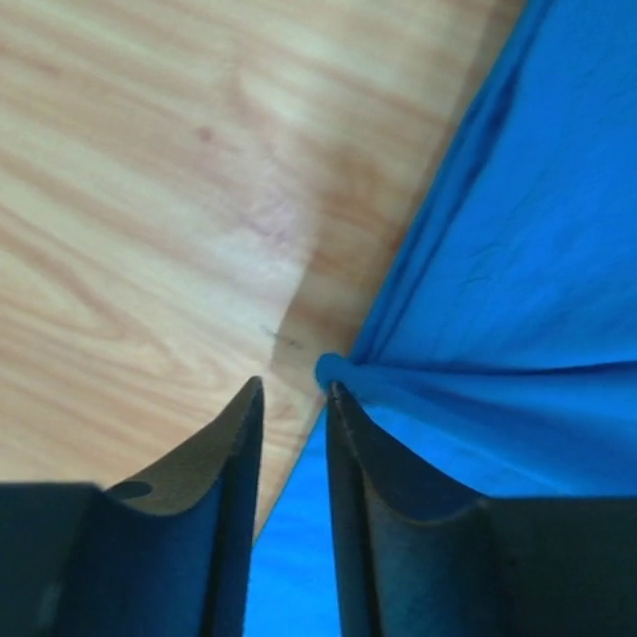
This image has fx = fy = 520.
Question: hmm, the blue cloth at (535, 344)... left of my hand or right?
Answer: right

